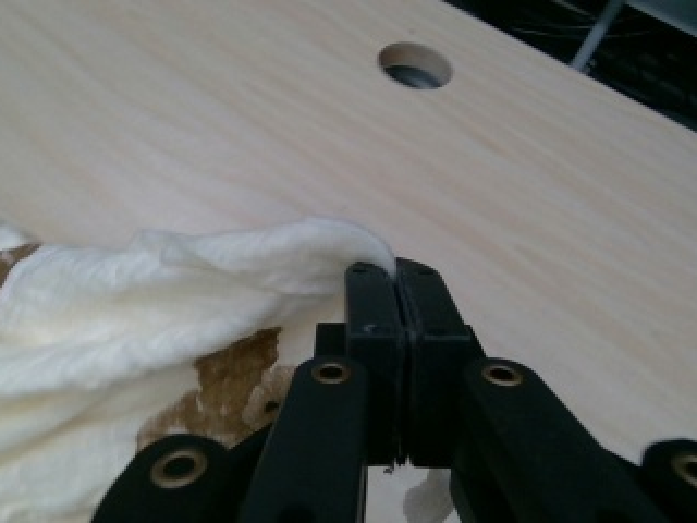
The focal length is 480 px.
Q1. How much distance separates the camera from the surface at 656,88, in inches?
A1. 60.1 inches

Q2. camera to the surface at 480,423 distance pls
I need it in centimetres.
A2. 6.2 centimetres

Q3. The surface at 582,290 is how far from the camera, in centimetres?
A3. 22.9 centimetres

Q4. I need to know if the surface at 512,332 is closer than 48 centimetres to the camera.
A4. yep

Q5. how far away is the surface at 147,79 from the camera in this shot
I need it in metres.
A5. 0.269 metres

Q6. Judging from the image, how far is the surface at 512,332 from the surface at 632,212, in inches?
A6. 4.5 inches

